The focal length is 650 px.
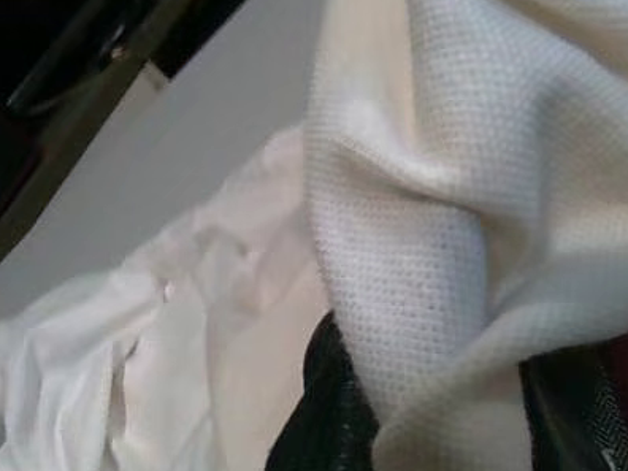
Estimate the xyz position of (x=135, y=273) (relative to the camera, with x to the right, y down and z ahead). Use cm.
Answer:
(-10.7, 2.4, 39.7)

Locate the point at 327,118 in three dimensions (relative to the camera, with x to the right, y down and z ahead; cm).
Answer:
(0.1, -1.1, 6.5)

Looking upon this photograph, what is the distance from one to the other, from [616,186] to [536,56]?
1.6cm

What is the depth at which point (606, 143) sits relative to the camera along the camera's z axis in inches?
2.45

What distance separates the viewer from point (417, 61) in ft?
0.205

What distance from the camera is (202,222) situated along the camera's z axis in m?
0.398

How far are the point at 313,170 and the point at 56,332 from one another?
35.4cm

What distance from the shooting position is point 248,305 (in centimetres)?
27.0

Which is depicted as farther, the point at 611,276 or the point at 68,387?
the point at 68,387

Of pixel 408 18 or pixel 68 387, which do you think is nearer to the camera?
pixel 408 18

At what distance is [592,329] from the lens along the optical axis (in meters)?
0.060

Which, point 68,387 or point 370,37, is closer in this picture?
point 370,37

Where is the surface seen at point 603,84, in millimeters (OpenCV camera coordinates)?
(28, -15, 61)

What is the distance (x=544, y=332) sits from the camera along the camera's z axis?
5.9 centimetres

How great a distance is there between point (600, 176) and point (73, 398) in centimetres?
33.4

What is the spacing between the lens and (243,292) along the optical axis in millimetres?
280

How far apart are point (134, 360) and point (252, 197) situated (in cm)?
11.1

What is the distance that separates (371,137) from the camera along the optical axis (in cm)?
6.1

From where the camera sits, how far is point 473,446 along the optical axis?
5.5 cm

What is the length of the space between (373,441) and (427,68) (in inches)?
1.43
